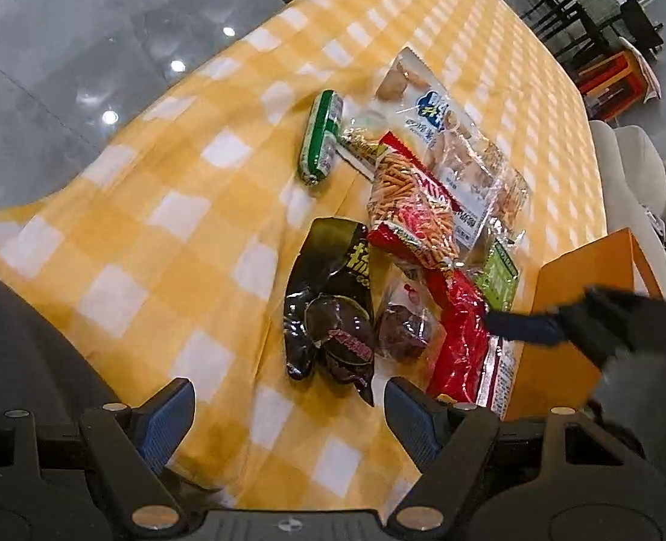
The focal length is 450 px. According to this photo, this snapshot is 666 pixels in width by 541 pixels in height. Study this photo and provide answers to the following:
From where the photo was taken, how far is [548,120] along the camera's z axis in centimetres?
67.9

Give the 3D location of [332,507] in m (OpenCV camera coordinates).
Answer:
(0.002, 0.130, 0.224)

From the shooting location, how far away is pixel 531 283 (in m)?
0.431

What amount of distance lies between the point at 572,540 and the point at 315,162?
0.850 ft

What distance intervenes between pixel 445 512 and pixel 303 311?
0.181m

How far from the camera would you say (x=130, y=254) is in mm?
205

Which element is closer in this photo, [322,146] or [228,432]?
[228,432]

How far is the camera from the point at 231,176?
25.6 centimetres

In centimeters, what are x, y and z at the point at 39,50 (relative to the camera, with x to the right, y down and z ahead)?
(-50.7, -39.7, 60.3)

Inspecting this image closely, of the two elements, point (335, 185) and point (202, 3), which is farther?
point (202, 3)

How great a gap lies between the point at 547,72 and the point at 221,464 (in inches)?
38.71

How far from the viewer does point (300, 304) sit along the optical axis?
0.240 meters

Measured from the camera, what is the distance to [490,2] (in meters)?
0.808

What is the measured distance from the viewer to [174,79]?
75.7 cm

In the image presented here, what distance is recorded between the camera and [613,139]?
1135 mm

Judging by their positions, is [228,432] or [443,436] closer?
[443,436]

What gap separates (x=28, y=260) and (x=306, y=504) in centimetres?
18.8

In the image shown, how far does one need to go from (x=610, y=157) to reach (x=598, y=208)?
54.1 centimetres

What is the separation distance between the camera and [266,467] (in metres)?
0.211

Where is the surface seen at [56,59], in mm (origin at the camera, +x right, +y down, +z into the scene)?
(-476, -379, 620)

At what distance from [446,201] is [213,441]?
8.50 inches

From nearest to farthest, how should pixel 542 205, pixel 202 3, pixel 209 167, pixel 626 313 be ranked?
pixel 626 313 < pixel 209 167 < pixel 542 205 < pixel 202 3

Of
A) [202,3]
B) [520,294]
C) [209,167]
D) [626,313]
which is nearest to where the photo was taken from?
[626,313]
